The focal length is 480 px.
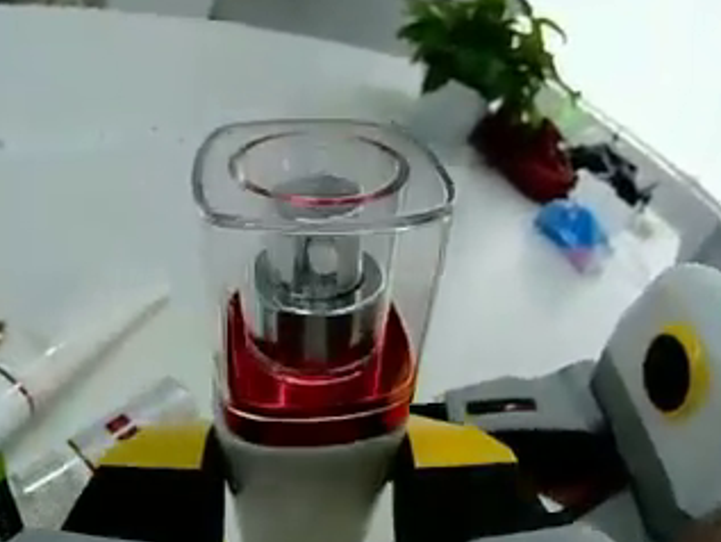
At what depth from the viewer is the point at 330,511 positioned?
0.102m

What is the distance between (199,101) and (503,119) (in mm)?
654

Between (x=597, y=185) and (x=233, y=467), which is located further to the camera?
(x=597, y=185)

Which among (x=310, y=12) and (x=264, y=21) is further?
(x=264, y=21)

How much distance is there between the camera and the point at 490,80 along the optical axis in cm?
80.7

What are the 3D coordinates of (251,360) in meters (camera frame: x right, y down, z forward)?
(-0.018, 0.016, 0.081)

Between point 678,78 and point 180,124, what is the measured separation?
2.094 meters

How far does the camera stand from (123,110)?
0.535m

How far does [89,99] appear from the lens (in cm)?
52.4

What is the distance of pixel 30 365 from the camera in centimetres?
22.6

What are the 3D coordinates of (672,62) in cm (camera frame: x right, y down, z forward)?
(142.7, -85.1, 166.9)

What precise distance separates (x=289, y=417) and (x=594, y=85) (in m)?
2.328

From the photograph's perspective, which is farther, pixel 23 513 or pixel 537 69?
pixel 537 69

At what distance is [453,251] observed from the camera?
0.614 m

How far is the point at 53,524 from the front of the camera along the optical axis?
0.611 feet

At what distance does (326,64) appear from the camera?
110.1 centimetres

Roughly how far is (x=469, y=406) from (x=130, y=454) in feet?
0.403

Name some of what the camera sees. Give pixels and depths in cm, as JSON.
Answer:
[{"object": "upright pump bottle", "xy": [319, 340], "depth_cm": 7.9}]
